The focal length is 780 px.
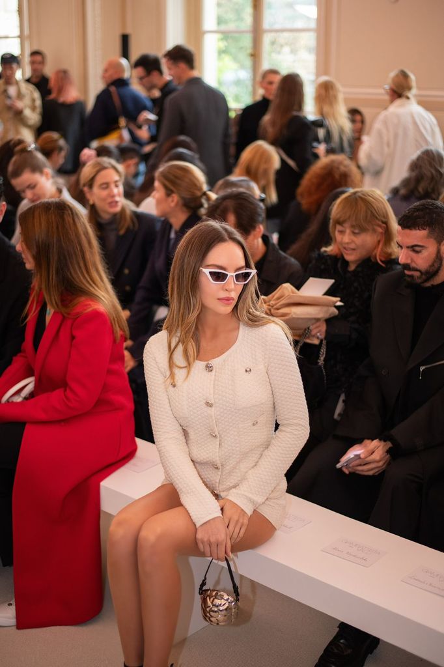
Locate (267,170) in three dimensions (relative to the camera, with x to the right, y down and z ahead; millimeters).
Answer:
(285, -1026, 4938)

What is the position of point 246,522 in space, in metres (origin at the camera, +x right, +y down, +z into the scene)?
(0.06, 0.49, 2.02)

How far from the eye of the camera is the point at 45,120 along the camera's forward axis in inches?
335

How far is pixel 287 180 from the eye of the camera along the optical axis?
533cm

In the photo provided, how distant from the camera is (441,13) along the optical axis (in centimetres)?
766

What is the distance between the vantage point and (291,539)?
2.19 meters

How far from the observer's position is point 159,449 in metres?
2.17

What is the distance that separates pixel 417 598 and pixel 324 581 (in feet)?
0.75

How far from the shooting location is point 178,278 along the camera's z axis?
215 centimetres

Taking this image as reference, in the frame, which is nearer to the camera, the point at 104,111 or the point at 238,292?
the point at 238,292

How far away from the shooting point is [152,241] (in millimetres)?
4117

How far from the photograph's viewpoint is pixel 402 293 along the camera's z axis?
8.97 feet

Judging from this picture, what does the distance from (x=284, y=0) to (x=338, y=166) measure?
5.66 meters

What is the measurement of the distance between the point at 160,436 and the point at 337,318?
103 cm

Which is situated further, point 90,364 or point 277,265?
point 277,265

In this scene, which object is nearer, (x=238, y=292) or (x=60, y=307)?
(x=238, y=292)

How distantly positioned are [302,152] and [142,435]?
2.60 metres

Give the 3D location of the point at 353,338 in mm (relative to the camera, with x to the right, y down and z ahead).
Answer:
(483, 18, 2893)

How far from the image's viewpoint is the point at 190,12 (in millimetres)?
9383

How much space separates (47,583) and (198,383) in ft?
3.11

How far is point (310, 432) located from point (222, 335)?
3.12ft

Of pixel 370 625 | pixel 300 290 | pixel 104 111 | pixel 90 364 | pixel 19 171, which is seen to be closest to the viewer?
pixel 370 625

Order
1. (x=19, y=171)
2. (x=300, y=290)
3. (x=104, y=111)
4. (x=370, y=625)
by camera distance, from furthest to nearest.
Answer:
(x=104, y=111), (x=19, y=171), (x=300, y=290), (x=370, y=625)
